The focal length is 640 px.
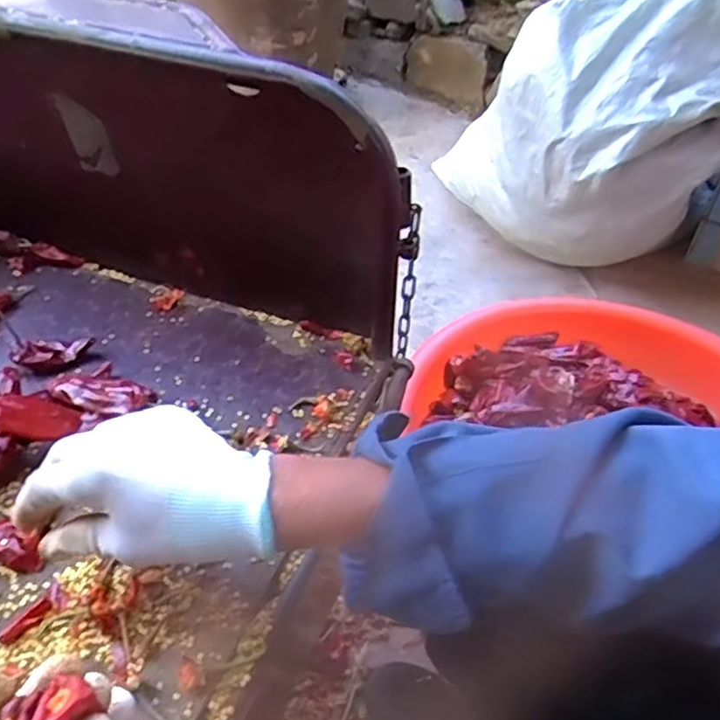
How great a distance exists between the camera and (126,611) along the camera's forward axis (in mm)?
383

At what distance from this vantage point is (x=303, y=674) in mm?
754

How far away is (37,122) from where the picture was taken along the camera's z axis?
55.2 centimetres

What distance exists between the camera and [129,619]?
0.383m

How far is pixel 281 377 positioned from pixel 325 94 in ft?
0.738

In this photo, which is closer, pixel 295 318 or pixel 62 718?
pixel 62 718

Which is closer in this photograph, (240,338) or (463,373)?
(240,338)

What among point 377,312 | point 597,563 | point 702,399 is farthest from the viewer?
point 702,399

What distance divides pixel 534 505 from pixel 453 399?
504mm

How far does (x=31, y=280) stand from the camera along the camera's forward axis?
61.8 centimetres

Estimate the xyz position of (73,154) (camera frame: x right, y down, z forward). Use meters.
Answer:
(-0.239, -0.172, 0.560)

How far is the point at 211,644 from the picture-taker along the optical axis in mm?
374

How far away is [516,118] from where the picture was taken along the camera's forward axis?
1.203 metres

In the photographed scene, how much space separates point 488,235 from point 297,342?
3.270ft

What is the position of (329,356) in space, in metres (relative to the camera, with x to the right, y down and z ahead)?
(-0.025, -0.002, 0.553)

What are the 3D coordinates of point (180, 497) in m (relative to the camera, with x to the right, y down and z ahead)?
(-0.088, 0.069, 0.318)

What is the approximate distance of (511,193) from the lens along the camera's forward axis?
126.6 centimetres

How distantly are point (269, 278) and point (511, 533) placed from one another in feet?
1.105

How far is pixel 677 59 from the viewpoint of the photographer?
1.009 metres

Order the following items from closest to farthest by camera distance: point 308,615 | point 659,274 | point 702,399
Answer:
point 308,615 → point 702,399 → point 659,274

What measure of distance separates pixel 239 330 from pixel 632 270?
41.22 inches

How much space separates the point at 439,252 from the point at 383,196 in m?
0.968
